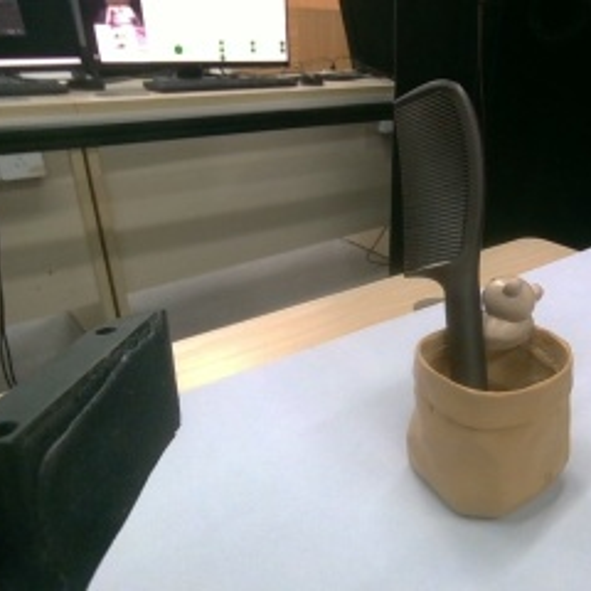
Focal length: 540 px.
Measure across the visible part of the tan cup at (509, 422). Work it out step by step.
Real size: about 7.5 cm
Edge pixels: (413, 416), (568, 426)
Size in the image = sqrt((568 - 413)^2 + (426 - 416)^2) = 155 px
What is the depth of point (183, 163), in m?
1.39
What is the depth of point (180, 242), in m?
1.46
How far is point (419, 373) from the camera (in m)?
0.25
